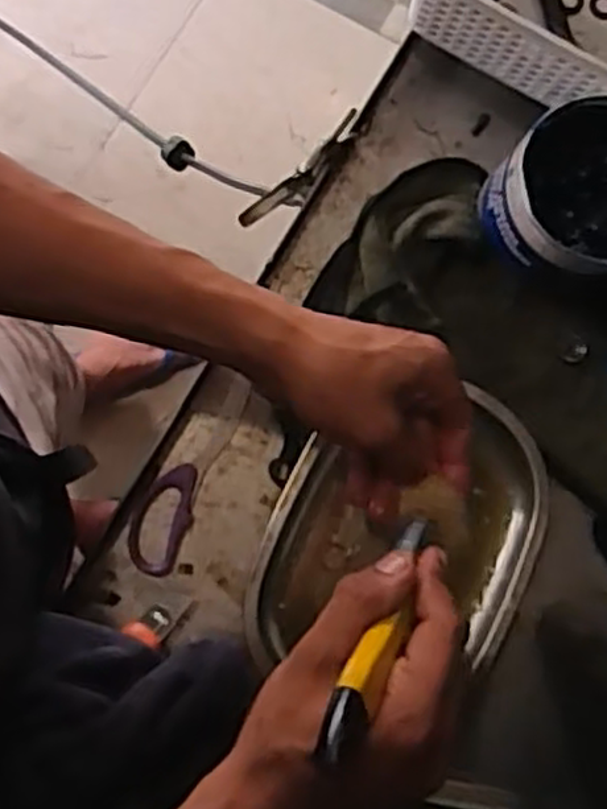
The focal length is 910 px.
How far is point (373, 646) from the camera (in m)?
0.400
